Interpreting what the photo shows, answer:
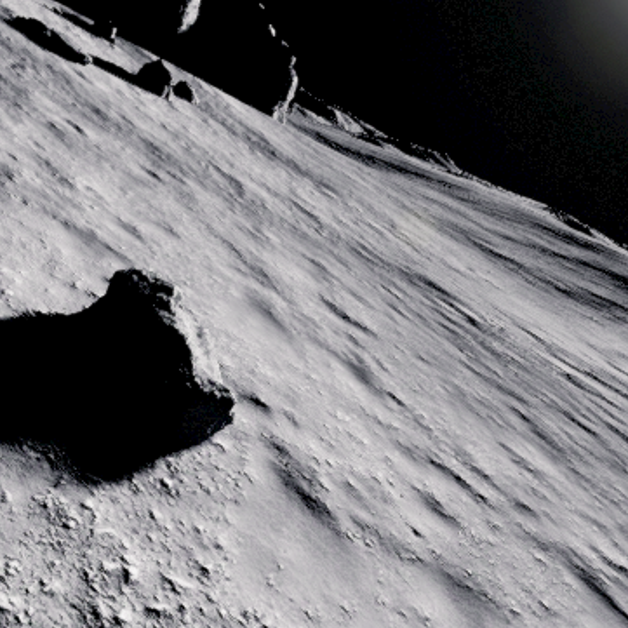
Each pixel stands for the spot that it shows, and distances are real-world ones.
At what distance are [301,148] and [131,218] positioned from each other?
31.9 m

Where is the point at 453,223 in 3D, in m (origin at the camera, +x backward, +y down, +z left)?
(-43.97, -7.22, -11.10)

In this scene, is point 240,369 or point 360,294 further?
point 360,294

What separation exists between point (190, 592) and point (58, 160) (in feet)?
26.5

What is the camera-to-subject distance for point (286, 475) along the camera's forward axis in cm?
523

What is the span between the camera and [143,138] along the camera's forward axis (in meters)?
14.9

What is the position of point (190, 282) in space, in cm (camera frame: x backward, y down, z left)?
(-804, -46, 177)

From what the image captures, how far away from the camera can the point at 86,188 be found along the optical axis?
9.01 meters

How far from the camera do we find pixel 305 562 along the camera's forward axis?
436cm

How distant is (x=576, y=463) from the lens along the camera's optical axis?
10402 millimetres

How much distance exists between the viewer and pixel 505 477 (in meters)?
8.10

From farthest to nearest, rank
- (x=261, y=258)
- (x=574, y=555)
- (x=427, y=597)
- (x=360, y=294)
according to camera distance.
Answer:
1. (x=360, y=294)
2. (x=261, y=258)
3. (x=574, y=555)
4. (x=427, y=597)

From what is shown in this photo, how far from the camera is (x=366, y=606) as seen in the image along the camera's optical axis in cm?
432

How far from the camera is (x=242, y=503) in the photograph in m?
4.56

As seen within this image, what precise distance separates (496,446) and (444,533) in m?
3.53

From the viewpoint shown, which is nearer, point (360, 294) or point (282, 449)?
point (282, 449)

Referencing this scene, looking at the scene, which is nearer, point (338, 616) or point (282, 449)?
point (338, 616)

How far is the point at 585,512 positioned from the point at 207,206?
9.45 meters

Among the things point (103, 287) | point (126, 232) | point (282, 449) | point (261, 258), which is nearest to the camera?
point (282, 449)

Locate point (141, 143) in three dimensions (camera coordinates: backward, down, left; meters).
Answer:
(-14.30, -4.36, 4.38)

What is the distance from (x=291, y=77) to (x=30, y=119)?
40.2 m

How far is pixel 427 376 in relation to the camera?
1037cm

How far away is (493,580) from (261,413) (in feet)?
9.55
